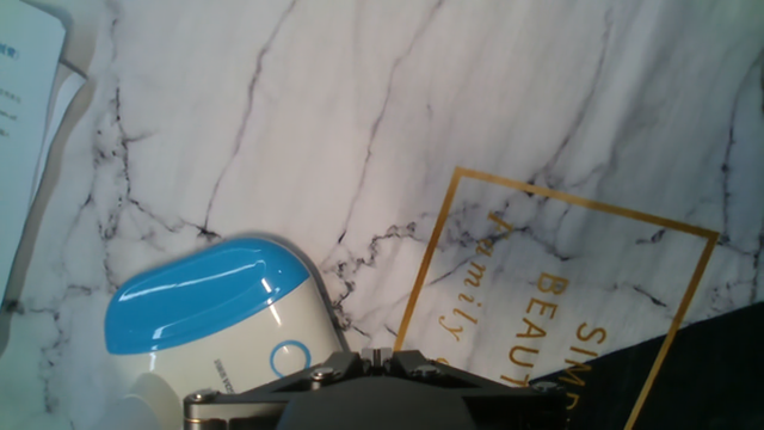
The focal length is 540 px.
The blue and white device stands 34 millimeters high.
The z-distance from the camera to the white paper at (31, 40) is 363 millimeters.
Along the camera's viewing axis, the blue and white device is 357 millimeters out.
